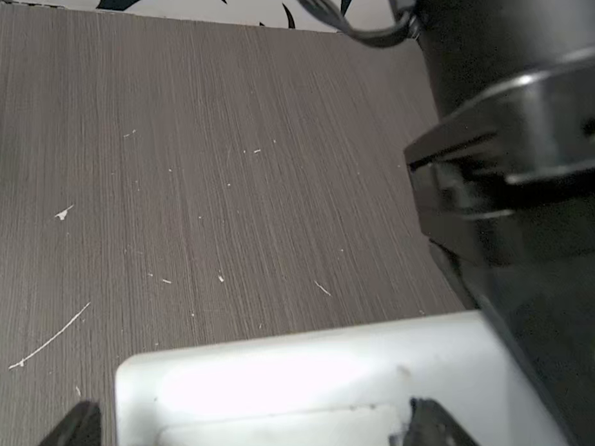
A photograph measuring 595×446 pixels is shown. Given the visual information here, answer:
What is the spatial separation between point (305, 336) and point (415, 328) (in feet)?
0.09

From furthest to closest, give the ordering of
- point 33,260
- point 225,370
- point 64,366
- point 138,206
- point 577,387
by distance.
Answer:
point 138,206 → point 33,260 → point 64,366 → point 225,370 → point 577,387

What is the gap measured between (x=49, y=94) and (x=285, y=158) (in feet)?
1.01

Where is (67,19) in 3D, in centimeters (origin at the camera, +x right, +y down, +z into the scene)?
(-32.9, -27.1, 56.6)

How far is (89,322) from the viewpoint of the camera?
0.41 m

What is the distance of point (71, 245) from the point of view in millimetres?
430

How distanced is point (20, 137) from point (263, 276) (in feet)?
1.03

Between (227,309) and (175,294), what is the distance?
0.180ft

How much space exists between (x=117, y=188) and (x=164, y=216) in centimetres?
6.3

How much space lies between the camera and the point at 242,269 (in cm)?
48.2

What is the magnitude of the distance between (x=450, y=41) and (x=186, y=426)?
0.10m

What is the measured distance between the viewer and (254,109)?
0.60 metres

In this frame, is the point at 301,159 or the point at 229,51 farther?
the point at 229,51

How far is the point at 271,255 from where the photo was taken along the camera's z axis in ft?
1.65

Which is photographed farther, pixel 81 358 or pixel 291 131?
pixel 291 131

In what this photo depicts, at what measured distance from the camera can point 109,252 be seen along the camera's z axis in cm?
44.1

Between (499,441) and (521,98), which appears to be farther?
(499,441)

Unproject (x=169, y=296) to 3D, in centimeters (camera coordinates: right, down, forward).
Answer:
(-13.4, 6.9, 44.2)

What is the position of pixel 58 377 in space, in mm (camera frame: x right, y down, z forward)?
(-211, 125, 377)

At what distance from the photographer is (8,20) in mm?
530

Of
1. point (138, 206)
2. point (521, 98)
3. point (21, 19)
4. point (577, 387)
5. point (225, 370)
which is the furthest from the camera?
point (21, 19)

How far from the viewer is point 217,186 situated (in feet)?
1.71

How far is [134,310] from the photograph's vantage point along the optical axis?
0.42 m
